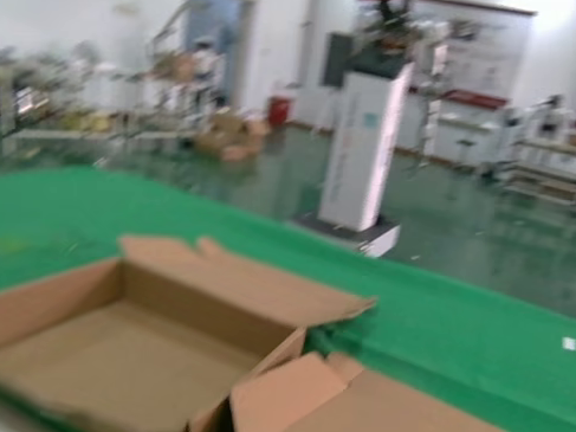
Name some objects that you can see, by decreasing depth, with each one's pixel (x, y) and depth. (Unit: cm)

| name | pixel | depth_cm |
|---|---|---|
| red bin | [279, 110] | 685.6 |
| white robot pedestal | [376, 88] | 242.2 |

